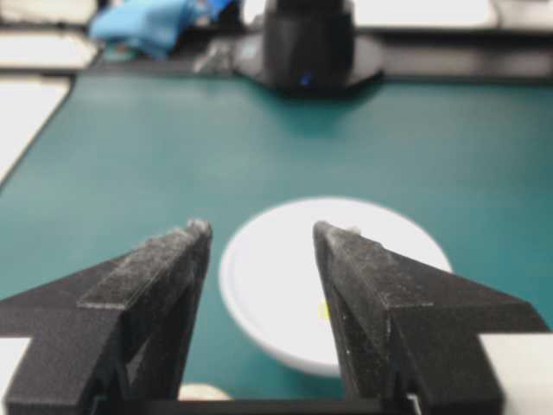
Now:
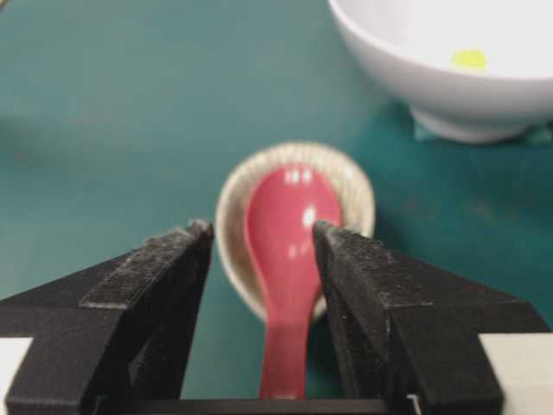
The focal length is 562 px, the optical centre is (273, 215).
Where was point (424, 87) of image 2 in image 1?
[278, 359]
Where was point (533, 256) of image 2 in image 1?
out of view
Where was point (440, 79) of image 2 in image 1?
[286, 359]
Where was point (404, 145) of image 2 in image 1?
[279, 374]
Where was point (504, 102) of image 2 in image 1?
[327, 375]
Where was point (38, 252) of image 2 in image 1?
out of view
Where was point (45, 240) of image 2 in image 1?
out of view
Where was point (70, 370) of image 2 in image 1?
on the gripper
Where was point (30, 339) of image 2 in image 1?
on the gripper
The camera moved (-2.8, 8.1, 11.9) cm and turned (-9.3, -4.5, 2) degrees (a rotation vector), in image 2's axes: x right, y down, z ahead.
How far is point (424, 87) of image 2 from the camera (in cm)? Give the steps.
In image 1: (278, 359)
Lens distortion: small
Corrected for the turn = (278, 359) rotated by (9.3, 4.5, -2) degrees = (325, 264)
Disparity in y = 264 - 87 = 177 px
Pixels from centre = 264 - 215 = 49 px
Depth = (focal length * move down - pixels from centre * move ahead) / disparity = (562 * 8.1 - 49 * 11.9) / 177 = (4552.2 - 583.1) / 177 = 3969.1 / 177 = 22.4 cm
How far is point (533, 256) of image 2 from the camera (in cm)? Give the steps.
In image 1: out of view, so can't triangulate
Depth: about 23.4 cm
